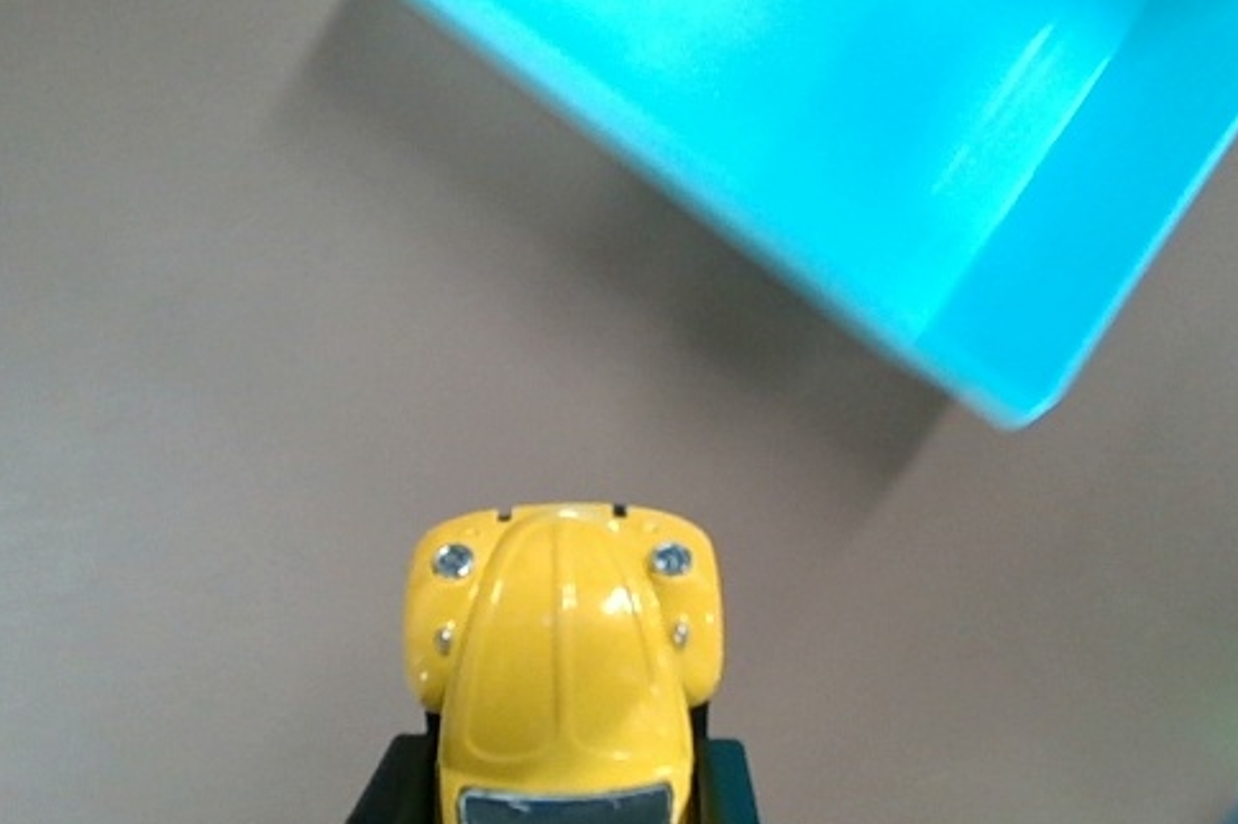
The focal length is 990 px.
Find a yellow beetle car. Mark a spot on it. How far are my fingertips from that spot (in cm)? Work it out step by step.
Where the fingertips would meet: pixel (573, 794), depth ≈ 16.4 cm
Yellow beetle car: pixel (561, 623), depth ≈ 13.4 cm
Forward = object depth − fingertip depth = 13.4 − 16.4 = -3.0 cm
Right of the fingertips ≈ 0.0 cm
Down from the fingertips ≈ -3.4 cm
Straight-line distance = √(forward² + right² + down²) = √((-3.0)² + 0.0² + (-3.4)²) = 4.5 cm
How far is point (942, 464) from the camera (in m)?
0.507
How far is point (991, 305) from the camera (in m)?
0.459
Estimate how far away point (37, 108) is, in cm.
38.0
